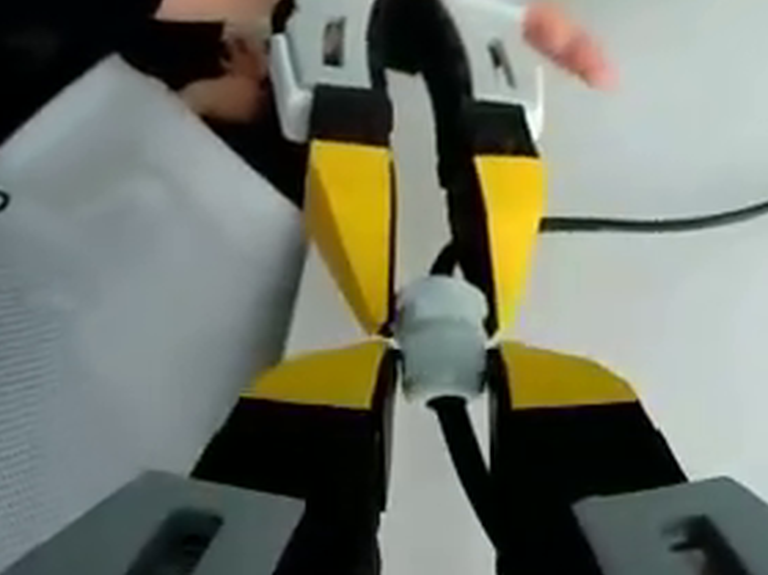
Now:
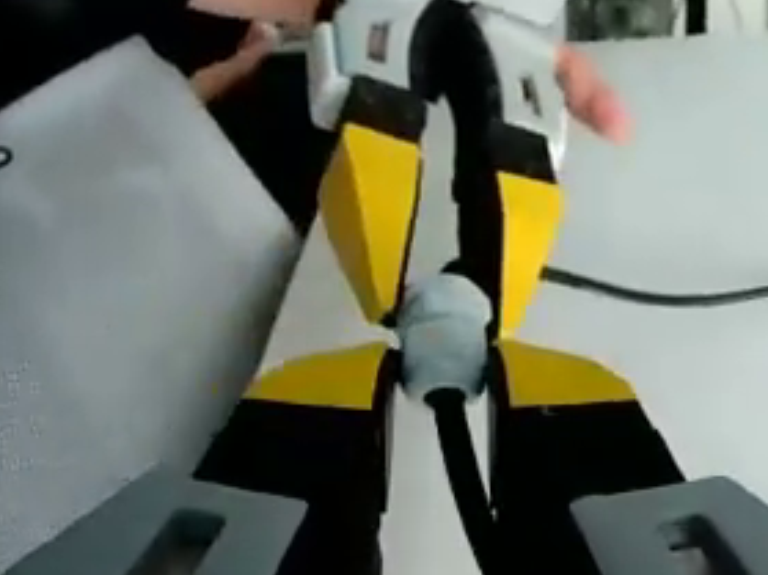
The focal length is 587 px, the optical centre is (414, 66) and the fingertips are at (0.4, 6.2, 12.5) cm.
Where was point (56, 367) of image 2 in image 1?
[87, 388]
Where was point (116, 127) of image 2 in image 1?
[108, 147]
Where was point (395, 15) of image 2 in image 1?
[348, 9]
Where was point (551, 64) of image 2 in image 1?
[520, 24]
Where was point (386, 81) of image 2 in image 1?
[347, 85]
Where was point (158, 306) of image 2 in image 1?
[176, 311]
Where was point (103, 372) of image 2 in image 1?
[133, 385]
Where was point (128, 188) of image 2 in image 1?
[128, 202]
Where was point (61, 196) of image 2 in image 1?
[66, 225]
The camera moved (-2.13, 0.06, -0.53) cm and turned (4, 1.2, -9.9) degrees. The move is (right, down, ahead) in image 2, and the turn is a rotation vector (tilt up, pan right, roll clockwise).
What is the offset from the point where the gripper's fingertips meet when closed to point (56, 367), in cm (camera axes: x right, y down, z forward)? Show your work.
Match in image 1: (87, 388)
Lens distortion: too large to triangulate
Estimated depth ≈ 21.7 cm
Right of the camera ≈ -17.3 cm
Down from the camera ≈ 14.6 cm
Offset = (right, down, depth) - fingertips = (-17.3, 14.6, 21.7) - (0.4, 6.2, 12.5) = (-17.7, 8.4, 9.2) cm
Would closing now pinch that exact spot? no
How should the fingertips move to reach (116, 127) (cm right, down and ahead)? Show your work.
Match in image 1: (108, 147)
Lens distortion: too large to triangulate
Estimated depth ≈ 32.0 cm
Right of the camera ≈ -18.0 cm
Down from the camera ≈ 3.7 cm
Offset = (right, down, depth) - fingertips = (-18.0, 3.7, 32.0) - (0.4, 6.2, 12.5) = (-18.4, -2.5, 19.5) cm
Would closing now pinch that exact spot? no
